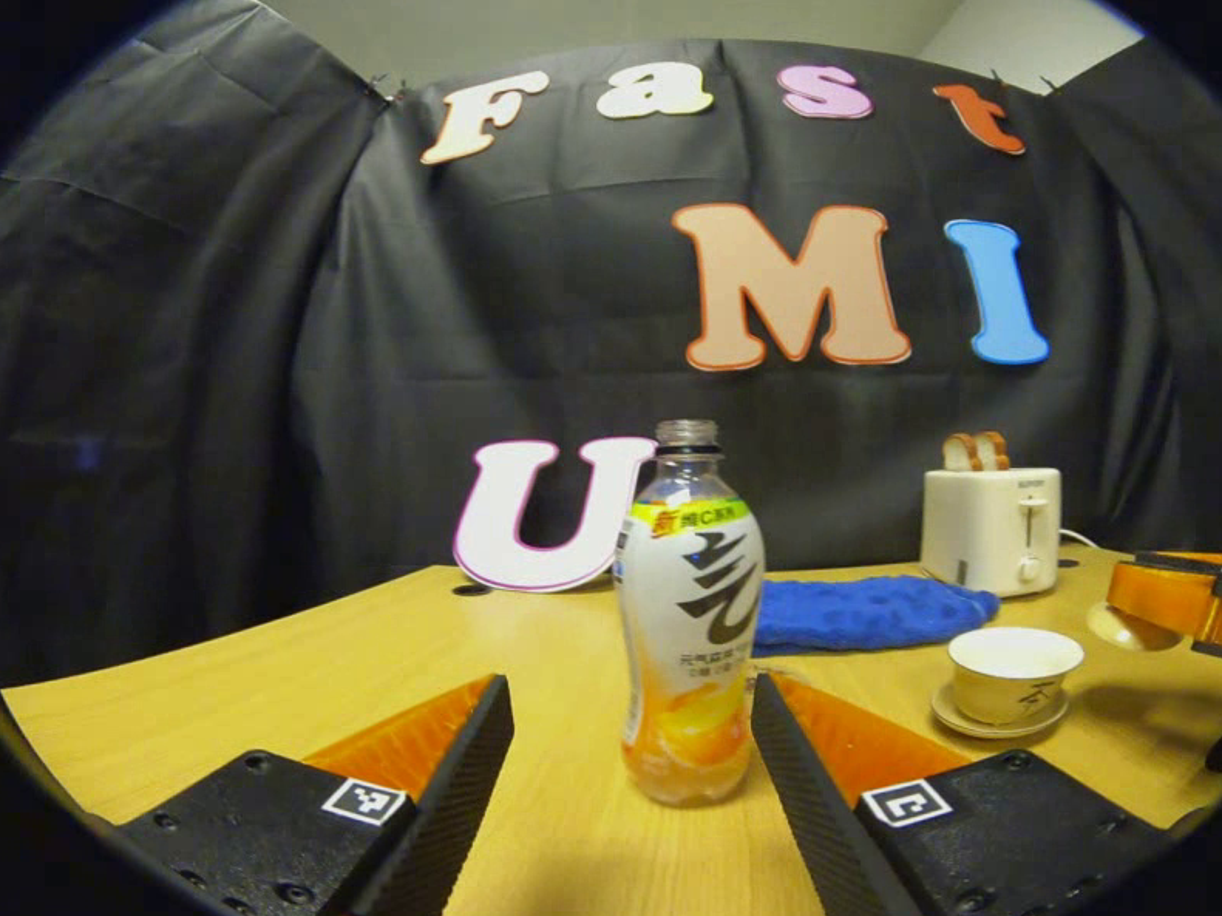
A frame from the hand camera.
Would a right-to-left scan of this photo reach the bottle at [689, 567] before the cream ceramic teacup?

no

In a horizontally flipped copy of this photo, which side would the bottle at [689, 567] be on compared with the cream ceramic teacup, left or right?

right

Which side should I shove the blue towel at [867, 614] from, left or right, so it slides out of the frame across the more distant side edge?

right

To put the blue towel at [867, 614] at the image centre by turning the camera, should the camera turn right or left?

right

